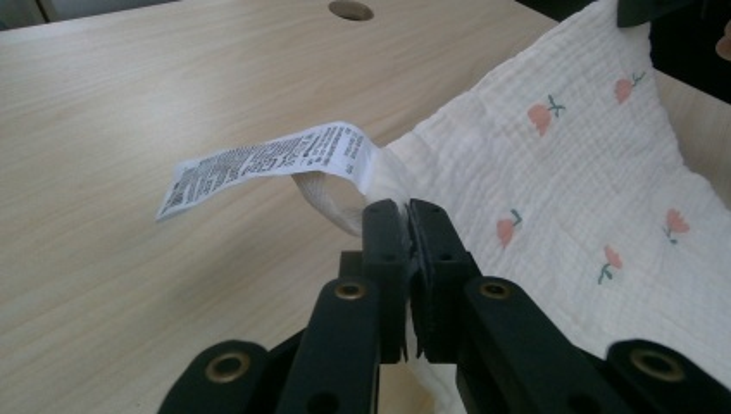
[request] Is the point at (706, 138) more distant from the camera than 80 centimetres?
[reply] No
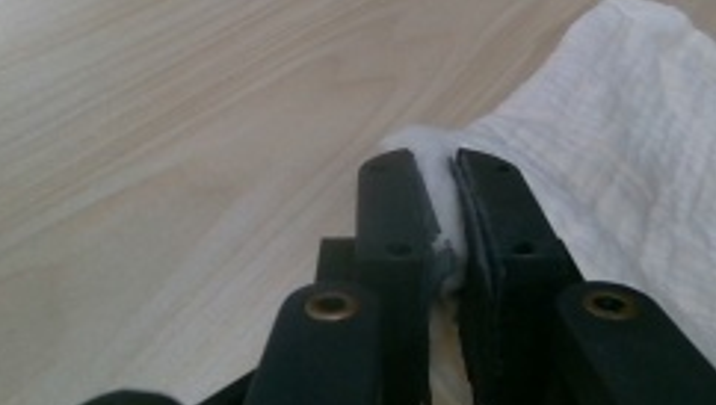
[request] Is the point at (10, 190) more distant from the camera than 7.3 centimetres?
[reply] Yes
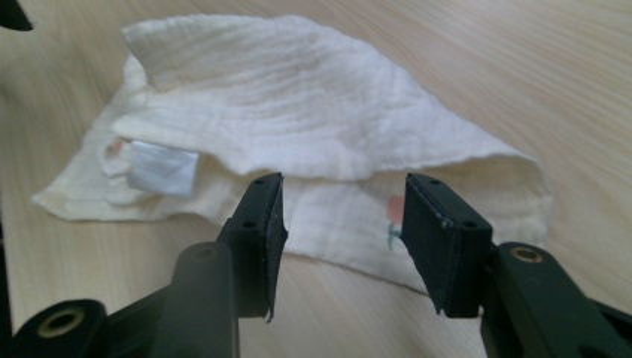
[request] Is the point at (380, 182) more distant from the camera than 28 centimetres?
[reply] No
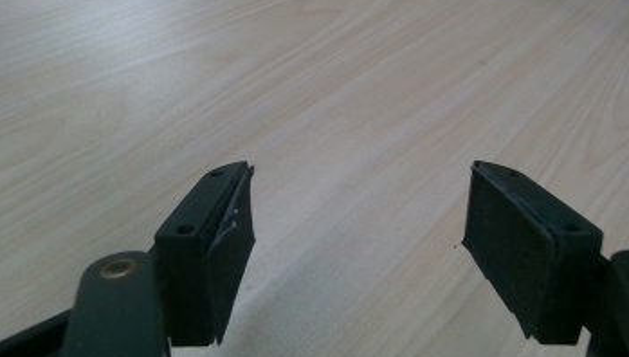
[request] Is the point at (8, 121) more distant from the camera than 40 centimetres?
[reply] No
